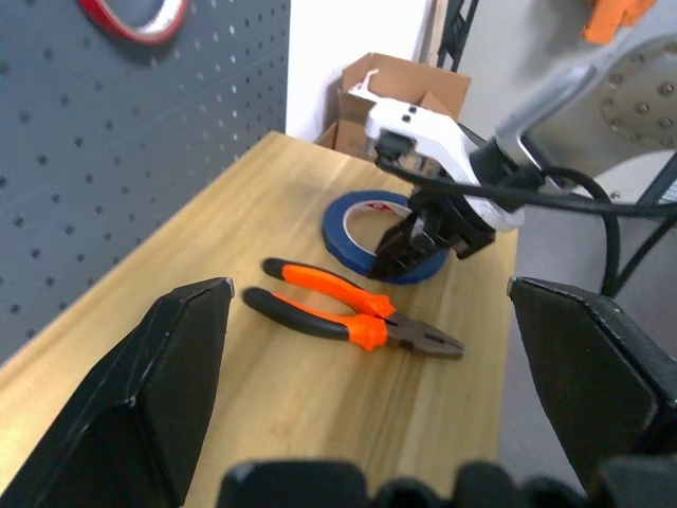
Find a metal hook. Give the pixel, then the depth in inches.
I don't see the metal hook anywhere in the frame.
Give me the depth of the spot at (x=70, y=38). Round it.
Approximately 9 inches.
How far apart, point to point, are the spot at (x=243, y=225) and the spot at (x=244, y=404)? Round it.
That's roughly 7 inches.
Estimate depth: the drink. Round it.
The camera can't see the drink from here.
